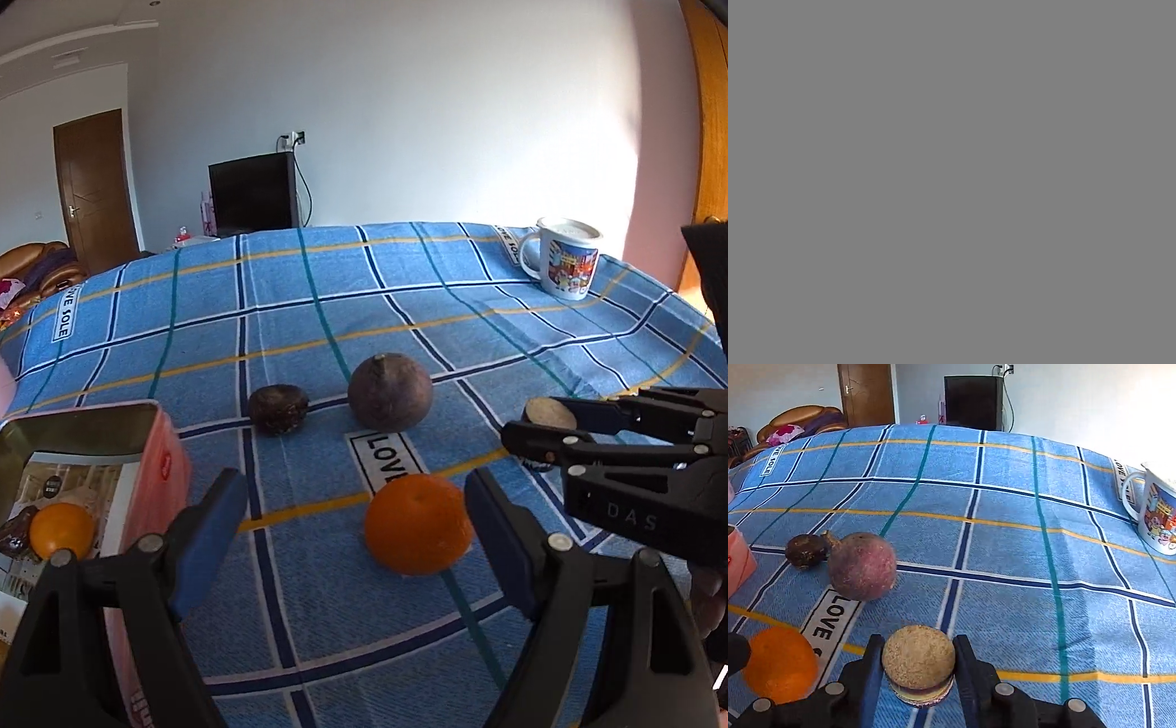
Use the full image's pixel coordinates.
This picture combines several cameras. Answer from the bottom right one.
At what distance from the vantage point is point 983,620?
0.510ft

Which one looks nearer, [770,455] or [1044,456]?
[1044,456]

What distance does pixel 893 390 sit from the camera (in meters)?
3.643

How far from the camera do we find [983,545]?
220mm

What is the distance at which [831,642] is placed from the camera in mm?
135

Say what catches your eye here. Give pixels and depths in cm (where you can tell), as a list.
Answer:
- worktop [1034,582]: 18.3 cm
- small dark wrinkled fruit [807,551]: 18.0 cm
- printed mug [1165,518]
- big purple fruit [862,566]: 14.2 cm

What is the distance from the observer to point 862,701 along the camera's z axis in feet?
0.209

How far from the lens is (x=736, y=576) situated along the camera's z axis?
0.162 meters

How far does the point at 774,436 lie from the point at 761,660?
144.10 inches

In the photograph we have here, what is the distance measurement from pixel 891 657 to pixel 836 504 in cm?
23.8

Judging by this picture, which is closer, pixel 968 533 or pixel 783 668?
pixel 783 668

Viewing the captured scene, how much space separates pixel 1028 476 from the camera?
319mm

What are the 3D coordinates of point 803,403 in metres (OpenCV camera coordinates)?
(-2.225, -2.421, 2.973)

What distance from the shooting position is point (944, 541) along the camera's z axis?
0.224m

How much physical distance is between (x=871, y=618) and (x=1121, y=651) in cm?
18.0

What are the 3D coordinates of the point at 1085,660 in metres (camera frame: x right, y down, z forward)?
(0.088, 0.068, 0.128)

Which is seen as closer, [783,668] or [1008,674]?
[783,668]

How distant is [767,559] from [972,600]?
7.93 inches
